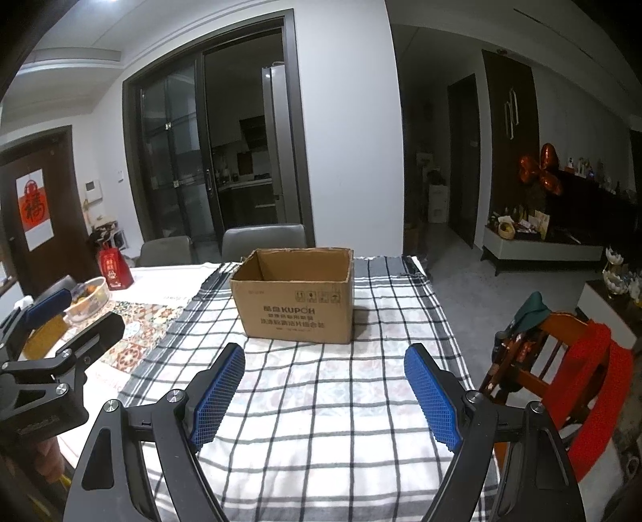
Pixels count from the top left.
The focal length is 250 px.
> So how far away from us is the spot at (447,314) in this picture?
5.2ft
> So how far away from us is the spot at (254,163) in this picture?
12.0ft
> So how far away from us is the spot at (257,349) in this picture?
1.6ft
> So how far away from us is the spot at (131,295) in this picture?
2.5ft
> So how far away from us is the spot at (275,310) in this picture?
1.6ft
